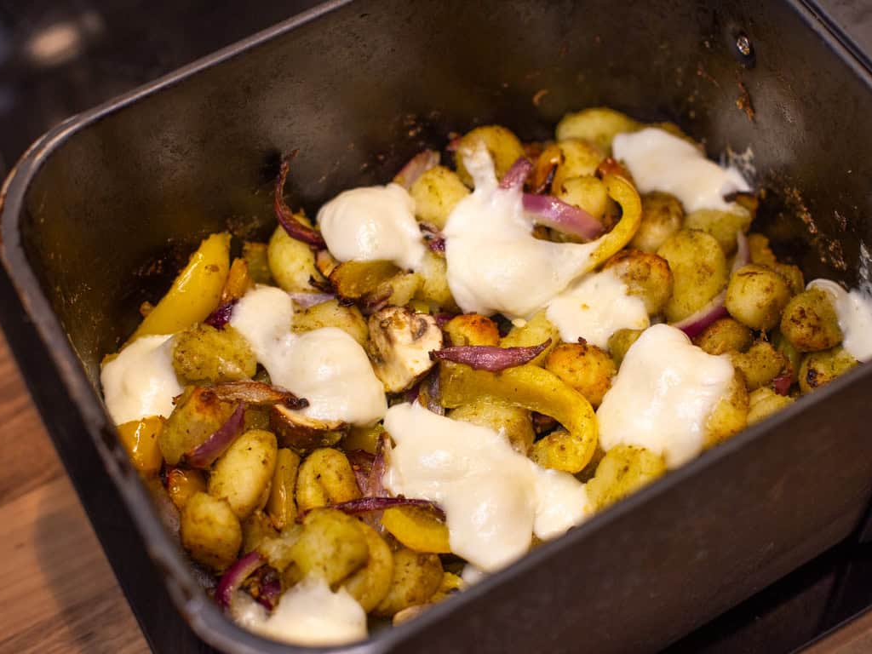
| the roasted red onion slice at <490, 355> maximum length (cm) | 4 |
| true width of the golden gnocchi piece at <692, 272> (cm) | 2 |
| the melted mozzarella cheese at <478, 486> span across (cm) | 4 |
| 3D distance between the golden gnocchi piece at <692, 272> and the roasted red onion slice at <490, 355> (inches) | 3 |
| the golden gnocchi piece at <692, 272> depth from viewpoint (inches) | 21 |
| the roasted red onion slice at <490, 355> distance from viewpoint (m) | 0.51 |
